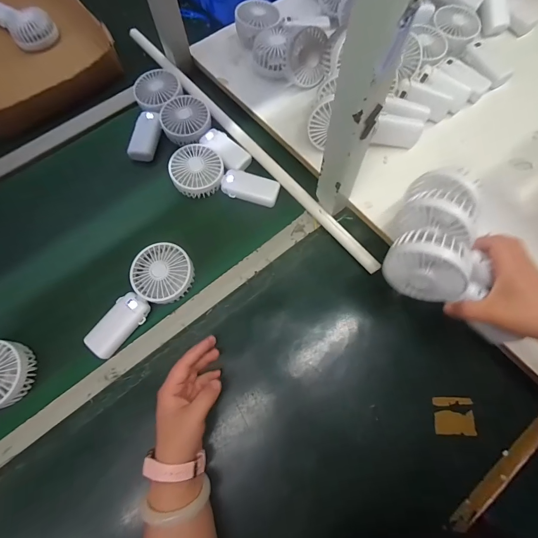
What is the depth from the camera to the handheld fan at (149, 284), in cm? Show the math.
Edge pixels: (87, 347), (185, 250)
Actual span across the view ≈ 20.1 cm
Span in the image = √((185 - 87)² + (347 - 250)²) = 138 px
Focal length ≈ 320 px
Depth = focal length × actual span / span in the image = 320 × 20.1 / 138 = 46.6 cm
